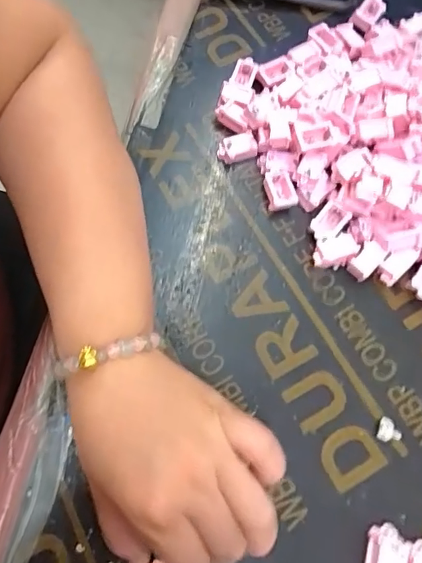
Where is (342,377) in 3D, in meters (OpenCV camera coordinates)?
(0.081, 0.055, 0.348)

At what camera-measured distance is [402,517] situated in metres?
0.341

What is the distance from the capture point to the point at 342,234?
1.141 ft

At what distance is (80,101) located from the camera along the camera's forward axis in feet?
0.944

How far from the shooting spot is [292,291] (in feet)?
1.157

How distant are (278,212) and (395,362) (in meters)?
0.122

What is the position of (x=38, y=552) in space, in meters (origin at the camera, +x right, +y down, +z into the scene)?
(-0.107, 0.153, 0.304)

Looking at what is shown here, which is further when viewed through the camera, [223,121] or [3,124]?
[223,121]

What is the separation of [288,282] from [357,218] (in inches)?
2.74

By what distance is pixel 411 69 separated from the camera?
0.360 metres

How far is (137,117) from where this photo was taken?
35.6 cm

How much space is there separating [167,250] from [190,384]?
9.9cm

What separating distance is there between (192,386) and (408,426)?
0.477ft

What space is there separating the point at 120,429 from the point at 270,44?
330 millimetres

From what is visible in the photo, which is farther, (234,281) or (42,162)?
(234,281)

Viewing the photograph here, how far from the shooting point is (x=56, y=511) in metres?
0.313

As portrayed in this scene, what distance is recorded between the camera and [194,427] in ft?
0.902

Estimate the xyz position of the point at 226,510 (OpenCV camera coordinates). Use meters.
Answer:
(0.003, 0.107, 0.268)

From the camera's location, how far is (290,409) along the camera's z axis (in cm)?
33.9

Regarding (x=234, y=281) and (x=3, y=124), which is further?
(x=234, y=281)

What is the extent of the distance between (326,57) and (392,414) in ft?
0.871
